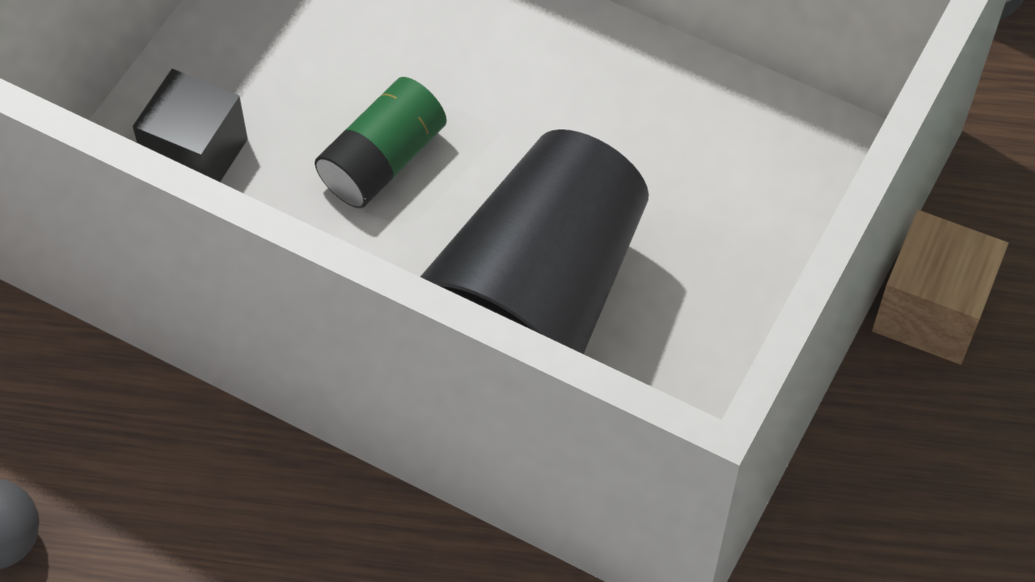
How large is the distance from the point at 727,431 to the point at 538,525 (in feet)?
0.531

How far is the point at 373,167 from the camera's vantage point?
3.288 feet

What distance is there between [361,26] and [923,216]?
12.04 inches

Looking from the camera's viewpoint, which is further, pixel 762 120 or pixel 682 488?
pixel 762 120

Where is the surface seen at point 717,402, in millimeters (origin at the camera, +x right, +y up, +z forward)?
(93, -52, 971)

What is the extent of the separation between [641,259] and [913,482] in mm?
167

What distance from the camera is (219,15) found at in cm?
108.1

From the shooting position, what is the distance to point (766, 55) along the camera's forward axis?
3.471ft

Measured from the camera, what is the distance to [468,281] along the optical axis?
908mm

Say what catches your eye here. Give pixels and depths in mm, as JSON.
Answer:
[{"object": "block", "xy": [193, 124], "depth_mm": 1002}, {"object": "cup", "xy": [549, 238], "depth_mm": 924}]

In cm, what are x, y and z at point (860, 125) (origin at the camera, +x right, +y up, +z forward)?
(17.2, 8.3, 104.9)

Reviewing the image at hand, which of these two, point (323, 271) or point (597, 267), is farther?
point (597, 267)

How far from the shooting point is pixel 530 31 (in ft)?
3.533

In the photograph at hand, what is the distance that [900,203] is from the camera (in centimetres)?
91.1

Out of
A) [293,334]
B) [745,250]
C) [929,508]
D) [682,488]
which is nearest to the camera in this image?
[682,488]

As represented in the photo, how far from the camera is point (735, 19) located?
1047 millimetres

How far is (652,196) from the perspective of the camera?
102.7 centimetres

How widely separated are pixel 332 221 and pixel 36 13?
6.75 inches
